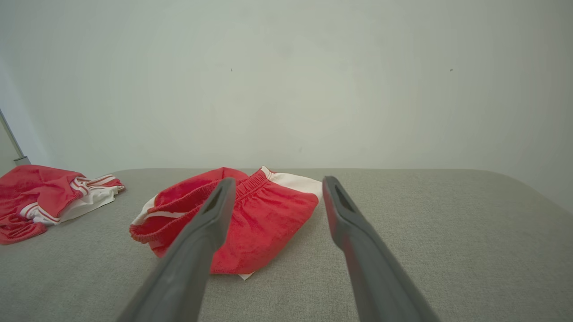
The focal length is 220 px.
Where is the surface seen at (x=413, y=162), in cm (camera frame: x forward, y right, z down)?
(63.5, 37.0, -4.7)

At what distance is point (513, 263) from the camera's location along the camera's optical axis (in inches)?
9.46

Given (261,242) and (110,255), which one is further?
(110,255)

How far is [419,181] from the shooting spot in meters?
0.435

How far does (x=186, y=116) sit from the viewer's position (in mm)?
727

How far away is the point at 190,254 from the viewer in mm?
73

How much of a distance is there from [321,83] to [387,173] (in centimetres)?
30.5

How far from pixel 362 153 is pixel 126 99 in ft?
2.672

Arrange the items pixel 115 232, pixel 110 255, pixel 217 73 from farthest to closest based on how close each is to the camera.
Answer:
pixel 217 73, pixel 115 232, pixel 110 255

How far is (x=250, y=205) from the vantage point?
0.265 m

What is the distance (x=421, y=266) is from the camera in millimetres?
250

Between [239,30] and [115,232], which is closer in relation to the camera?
[115,232]

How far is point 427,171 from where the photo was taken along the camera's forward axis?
0.490 m

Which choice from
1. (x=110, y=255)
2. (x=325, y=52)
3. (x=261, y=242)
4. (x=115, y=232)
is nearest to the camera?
(x=261, y=242)

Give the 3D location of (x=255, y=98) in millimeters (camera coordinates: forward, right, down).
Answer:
(656, -94, -240)

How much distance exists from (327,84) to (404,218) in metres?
0.426

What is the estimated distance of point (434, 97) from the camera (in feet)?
1.843

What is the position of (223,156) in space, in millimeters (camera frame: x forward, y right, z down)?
(758, -220, -76)

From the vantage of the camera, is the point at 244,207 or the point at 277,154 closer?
the point at 244,207

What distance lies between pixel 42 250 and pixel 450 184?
0.723m

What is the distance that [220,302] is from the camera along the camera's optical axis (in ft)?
0.772

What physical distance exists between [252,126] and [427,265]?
58.3 centimetres

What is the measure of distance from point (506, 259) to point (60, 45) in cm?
127.8
